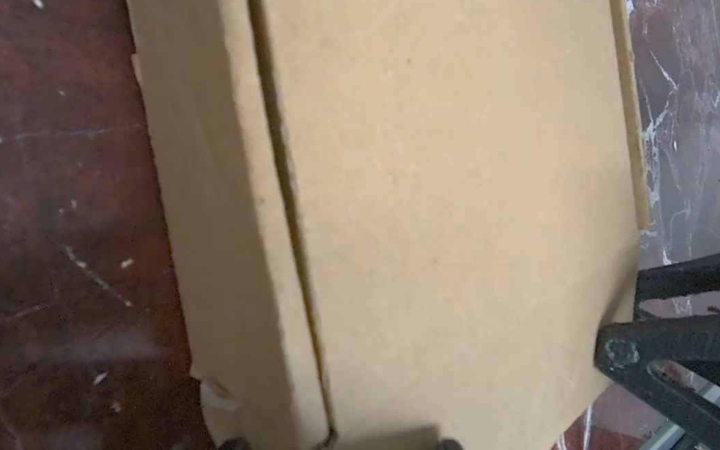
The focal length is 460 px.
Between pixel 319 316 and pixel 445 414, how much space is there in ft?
0.137

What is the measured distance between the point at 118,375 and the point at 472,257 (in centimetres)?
8.4

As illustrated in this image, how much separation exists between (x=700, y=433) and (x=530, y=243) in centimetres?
8.0

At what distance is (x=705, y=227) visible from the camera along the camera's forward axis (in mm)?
414

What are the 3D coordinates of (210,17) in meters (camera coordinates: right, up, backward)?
(-0.025, 0.033, -0.076)

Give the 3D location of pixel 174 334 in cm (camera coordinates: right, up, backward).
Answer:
(-4.5, -2.4, -11.0)

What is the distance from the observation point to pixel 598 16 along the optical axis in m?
0.165

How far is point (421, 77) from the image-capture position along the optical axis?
3.84 inches

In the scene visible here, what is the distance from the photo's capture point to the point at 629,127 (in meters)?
0.181

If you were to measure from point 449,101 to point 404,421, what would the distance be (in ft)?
0.212

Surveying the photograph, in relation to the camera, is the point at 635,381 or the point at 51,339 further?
the point at 635,381

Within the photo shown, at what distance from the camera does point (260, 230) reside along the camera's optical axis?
0.256ft

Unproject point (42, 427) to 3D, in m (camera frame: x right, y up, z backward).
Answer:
(-0.064, -0.038, -0.092)

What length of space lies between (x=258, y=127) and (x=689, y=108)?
1.465ft

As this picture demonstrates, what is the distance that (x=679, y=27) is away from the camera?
1.293ft

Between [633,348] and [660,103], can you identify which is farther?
[660,103]

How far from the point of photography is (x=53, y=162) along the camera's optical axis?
94 millimetres

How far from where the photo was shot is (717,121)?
18.11 inches

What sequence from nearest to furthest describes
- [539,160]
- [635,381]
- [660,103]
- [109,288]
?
[109,288]
[539,160]
[635,381]
[660,103]

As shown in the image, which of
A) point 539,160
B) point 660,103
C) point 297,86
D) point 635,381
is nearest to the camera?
point 297,86

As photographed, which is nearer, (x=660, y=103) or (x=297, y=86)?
(x=297, y=86)

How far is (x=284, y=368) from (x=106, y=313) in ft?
0.153

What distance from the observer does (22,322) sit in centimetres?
9.0
